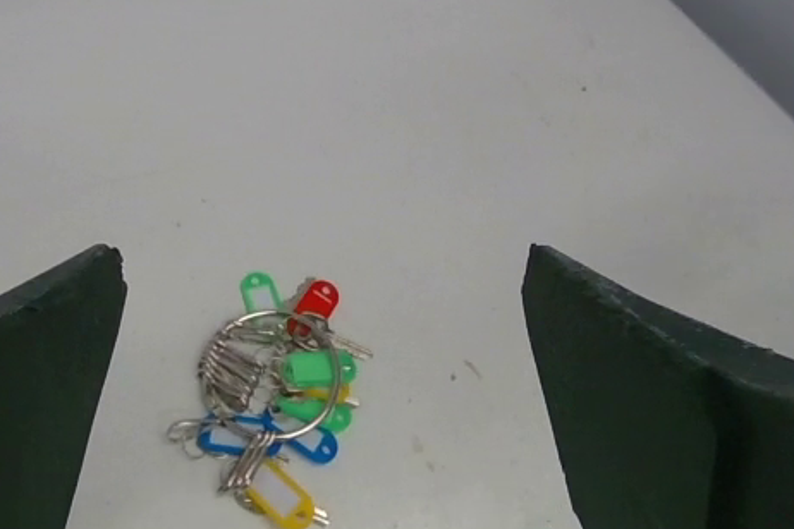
Question: What forward advance puts the fingertips level with the red-tagged key?
Answer: 143 mm.

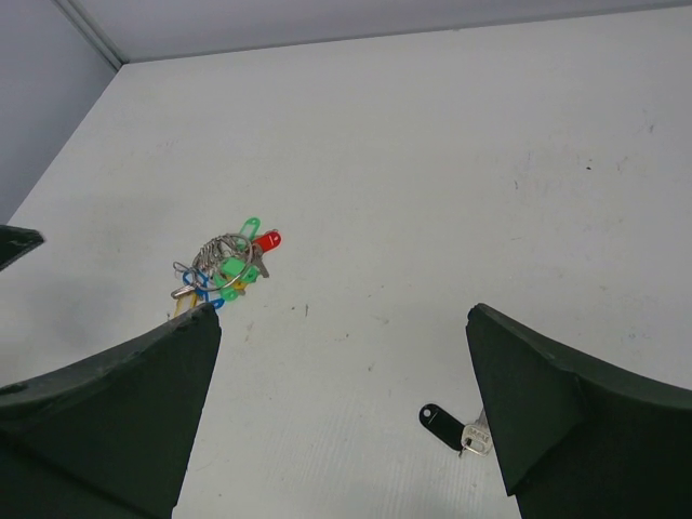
Question: What forward advance puts the fingertips level with the red-tagged key?
Answer: 267 mm.

